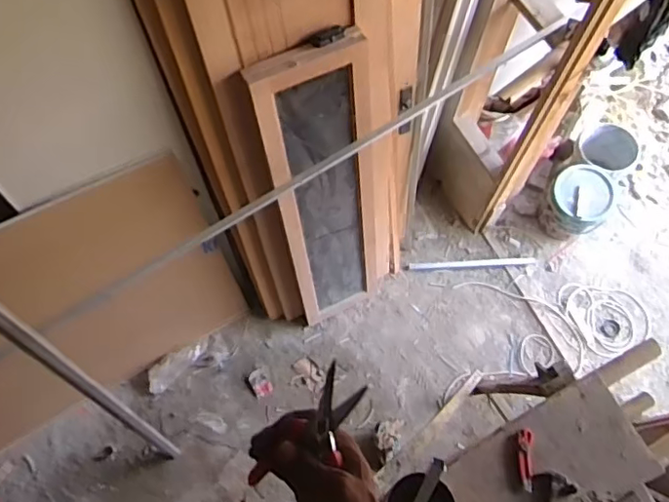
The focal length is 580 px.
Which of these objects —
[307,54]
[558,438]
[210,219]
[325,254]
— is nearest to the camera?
[558,438]

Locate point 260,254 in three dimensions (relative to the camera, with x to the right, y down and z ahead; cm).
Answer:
(-31.6, 1.6, 248.6)

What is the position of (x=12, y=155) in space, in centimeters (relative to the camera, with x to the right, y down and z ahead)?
(-102.1, -30.3, 182.9)

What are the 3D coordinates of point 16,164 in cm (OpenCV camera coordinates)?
(-102.3, -27.9, 185.6)

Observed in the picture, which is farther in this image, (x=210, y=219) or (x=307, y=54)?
(x=210, y=219)

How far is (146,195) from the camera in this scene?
7.088 ft

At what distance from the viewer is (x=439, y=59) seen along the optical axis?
234.7cm

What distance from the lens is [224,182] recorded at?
2.108 m

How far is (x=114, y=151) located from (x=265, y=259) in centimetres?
80.5

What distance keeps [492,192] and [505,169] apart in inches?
6.83

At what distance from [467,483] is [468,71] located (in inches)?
68.07

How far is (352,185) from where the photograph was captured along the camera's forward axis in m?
2.294

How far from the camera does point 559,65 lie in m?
1.927

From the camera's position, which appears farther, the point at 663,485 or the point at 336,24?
the point at 663,485

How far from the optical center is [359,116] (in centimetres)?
199.6

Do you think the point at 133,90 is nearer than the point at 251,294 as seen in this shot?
Yes

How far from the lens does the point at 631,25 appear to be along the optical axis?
7.546 ft

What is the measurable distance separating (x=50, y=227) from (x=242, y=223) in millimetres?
697

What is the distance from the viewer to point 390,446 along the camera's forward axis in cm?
270.0

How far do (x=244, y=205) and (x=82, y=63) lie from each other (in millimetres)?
715

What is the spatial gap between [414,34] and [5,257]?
1.713m

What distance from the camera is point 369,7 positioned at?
1.774 metres

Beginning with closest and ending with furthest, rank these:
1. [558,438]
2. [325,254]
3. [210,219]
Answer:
[558,438] < [210,219] < [325,254]
